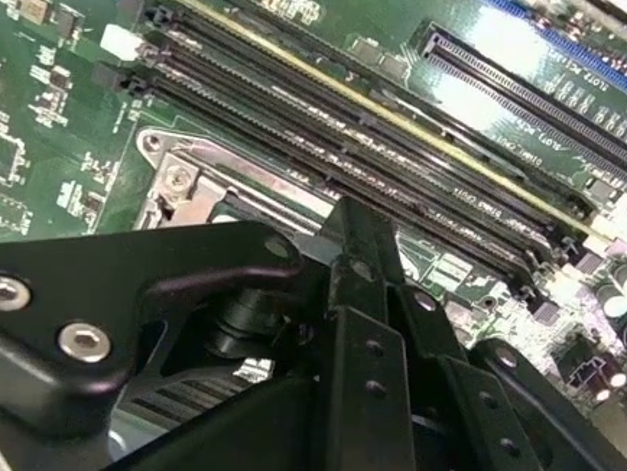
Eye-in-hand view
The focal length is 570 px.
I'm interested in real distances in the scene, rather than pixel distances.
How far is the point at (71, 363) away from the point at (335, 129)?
About 124 millimeters.
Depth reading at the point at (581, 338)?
About 206 millimeters.
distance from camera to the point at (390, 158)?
About 180 millimeters.
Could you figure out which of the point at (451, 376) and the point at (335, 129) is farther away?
The point at (335, 129).
